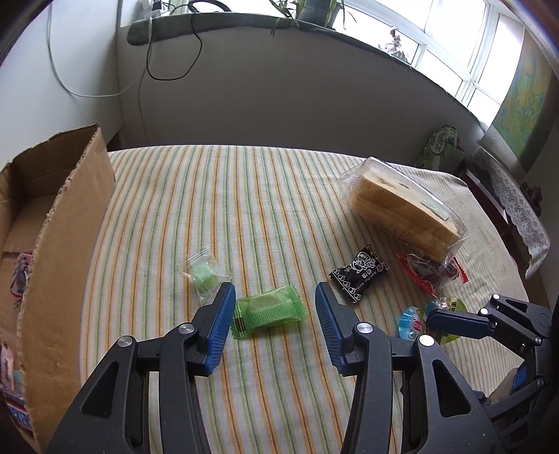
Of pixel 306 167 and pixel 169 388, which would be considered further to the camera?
pixel 306 167

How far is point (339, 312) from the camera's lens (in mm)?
90

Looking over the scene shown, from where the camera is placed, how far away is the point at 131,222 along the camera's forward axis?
143 mm

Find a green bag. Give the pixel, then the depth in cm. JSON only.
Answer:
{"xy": [440, 143], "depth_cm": 62.1}

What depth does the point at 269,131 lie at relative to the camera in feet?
1.95

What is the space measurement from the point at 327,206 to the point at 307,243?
4.9cm

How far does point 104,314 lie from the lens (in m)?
0.10

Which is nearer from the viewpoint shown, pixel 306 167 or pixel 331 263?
pixel 331 263

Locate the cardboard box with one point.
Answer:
[66, 223]

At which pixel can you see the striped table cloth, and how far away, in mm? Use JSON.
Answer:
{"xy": [244, 195], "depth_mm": 181}

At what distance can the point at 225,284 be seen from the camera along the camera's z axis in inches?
4.50

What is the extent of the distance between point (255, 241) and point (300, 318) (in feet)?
0.21

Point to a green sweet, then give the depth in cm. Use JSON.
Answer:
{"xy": [204, 275], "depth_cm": 13.0}

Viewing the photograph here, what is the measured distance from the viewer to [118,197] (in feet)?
0.51

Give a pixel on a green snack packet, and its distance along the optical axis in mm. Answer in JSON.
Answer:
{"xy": [268, 311], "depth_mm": 122}

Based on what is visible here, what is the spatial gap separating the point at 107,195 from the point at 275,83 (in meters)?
0.52

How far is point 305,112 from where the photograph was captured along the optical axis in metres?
0.56

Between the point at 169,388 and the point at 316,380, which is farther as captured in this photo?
the point at 316,380

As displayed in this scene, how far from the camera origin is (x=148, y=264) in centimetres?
12.7

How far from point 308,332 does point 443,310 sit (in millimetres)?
101

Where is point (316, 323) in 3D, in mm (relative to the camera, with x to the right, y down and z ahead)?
(26, 58, 126)

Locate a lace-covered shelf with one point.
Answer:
(514,195)

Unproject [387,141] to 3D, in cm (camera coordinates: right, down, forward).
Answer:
(41.9, -33.8, 67.6)
